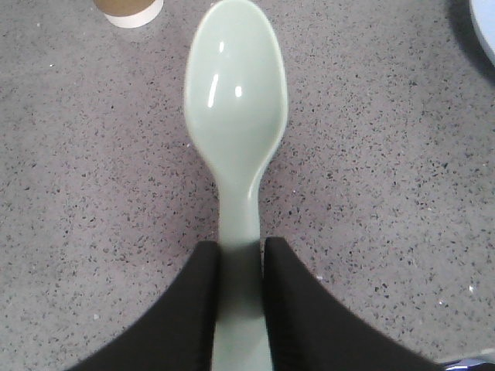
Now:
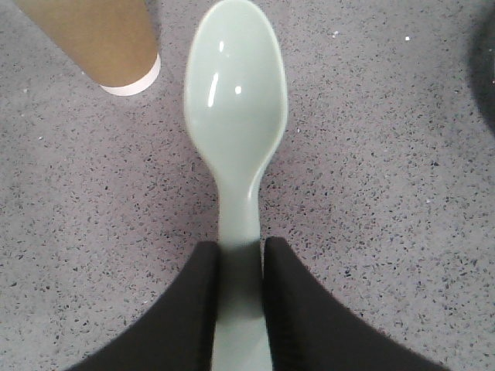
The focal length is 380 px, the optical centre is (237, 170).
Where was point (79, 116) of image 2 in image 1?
[87, 45]
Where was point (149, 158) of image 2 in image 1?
[152, 81]
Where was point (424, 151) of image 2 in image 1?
[403, 72]
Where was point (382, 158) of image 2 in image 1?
[365, 78]
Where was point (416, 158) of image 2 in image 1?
[396, 78]
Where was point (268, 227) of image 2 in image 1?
hidden
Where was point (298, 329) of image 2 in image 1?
on the gripper
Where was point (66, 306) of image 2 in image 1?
[75, 204]
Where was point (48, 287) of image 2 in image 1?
[59, 190]
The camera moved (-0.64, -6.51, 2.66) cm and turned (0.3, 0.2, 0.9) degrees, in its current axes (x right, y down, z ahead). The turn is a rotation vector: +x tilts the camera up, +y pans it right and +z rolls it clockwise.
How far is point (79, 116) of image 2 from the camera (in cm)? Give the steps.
Same point in image 1: (87, 45)
Lens distortion: small
With the camera's turn undone = (87, 45) rotated by (-0.3, -0.2, -0.9) degrees = (84, 49)
Disparity in y = 49 - 116 = -67 px
Pixels from centre = 49 - 170 = -121 px
Depth = (focal length × move down - pixels from centre × move ahead) / disparity = (380 × (-6.51) - (-121) × 2.66) / (-67) = (-2473.8 - (-321.86)) / (-67) = -2151.94 / (-67) = 32.1 cm
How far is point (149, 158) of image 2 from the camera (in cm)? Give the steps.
Same point in image 1: (152, 81)
Lens distortion: small
With the camera's turn undone = (152, 81) rotated by (-0.3, -0.2, -0.9) degrees = (149, 84)
Disparity in y = 84 - 158 = -74 px
Pixels from centre = 84 - 170 = -86 px
Depth = (focal length × move down - pixels from centre × move ahead) / disparity = (380 × (-6.51) - (-86) × 2.66) / (-74) = (-2473.8 - (-228.76)) / (-74) = -2245.04 / (-74) = 30.3 cm
